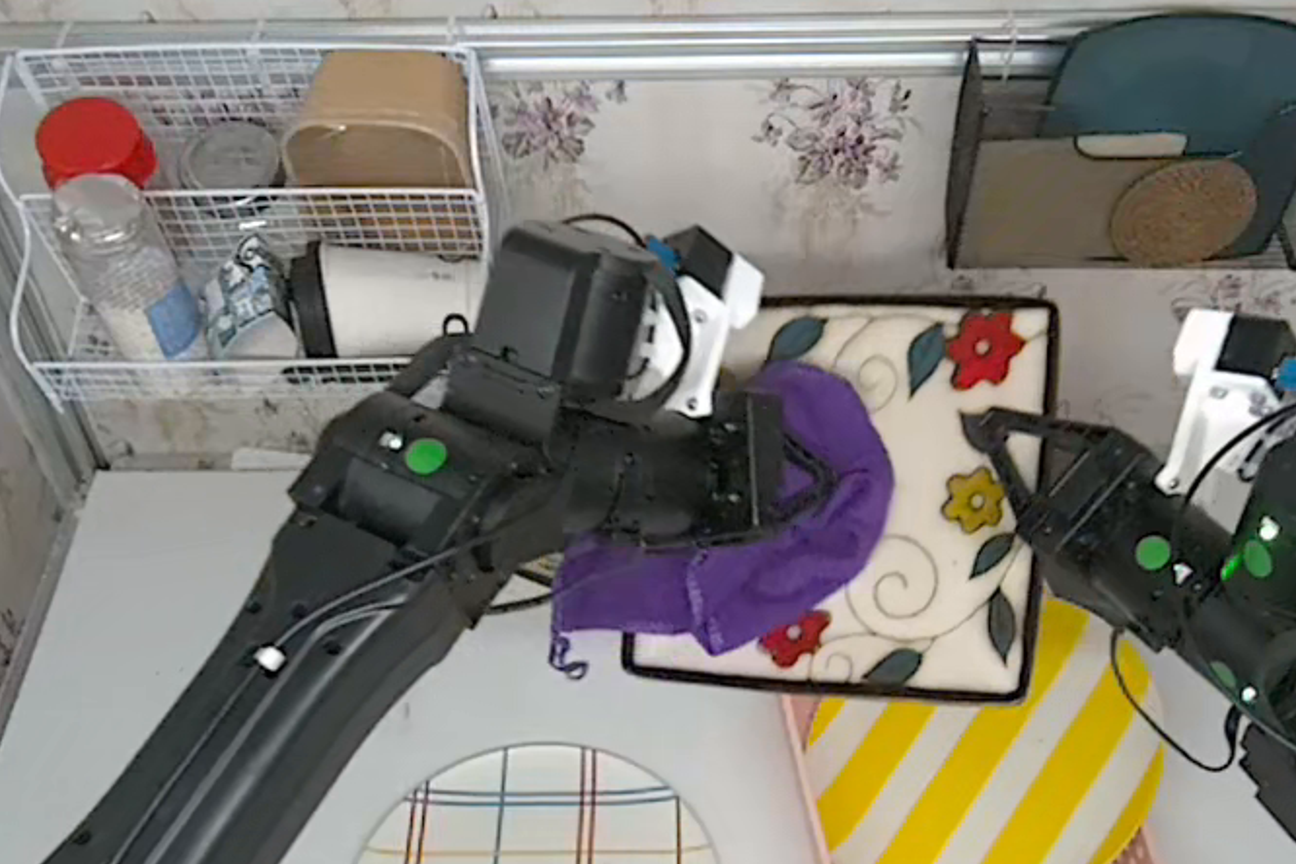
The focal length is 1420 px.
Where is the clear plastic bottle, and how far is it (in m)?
(98, 218), 0.868 m
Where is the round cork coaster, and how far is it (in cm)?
(1174, 211), 98.7 cm
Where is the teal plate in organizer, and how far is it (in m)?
(1250, 92), 0.973 m
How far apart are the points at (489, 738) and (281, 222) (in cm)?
38.8
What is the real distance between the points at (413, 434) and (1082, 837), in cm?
57.4
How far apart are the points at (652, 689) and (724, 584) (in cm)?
6.7
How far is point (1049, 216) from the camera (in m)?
0.988
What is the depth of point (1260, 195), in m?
0.985
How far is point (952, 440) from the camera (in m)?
0.725
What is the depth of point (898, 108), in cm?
104.0
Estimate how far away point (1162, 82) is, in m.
0.941
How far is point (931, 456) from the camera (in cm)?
72.7
